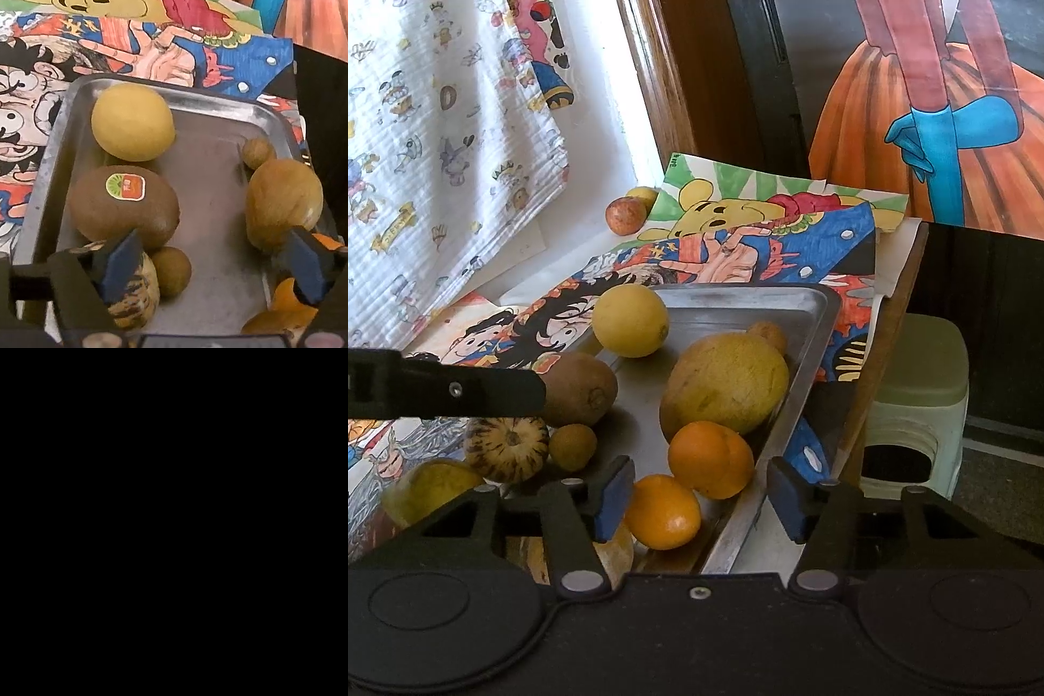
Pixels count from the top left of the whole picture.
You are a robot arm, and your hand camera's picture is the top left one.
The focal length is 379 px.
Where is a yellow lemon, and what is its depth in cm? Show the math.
Position in the image: (132, 123)
Endpoints: (90, 122), (173, 122)
Span in the image = 173 - 90 = 83 px
Actual span ≈ 5.9 cm
Depth = focal length × actual span / span in the image = 379 × 5.9 / 83 = 26.9 cm
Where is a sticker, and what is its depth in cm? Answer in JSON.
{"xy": [127, 187], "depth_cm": 19.8}
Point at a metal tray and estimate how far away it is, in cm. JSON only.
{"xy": [210, 114], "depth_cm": 35.3}
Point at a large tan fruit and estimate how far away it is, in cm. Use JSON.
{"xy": [284, 203], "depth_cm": 23.1}
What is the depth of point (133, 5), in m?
0.50
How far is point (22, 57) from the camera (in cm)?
33.3
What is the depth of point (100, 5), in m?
0.47
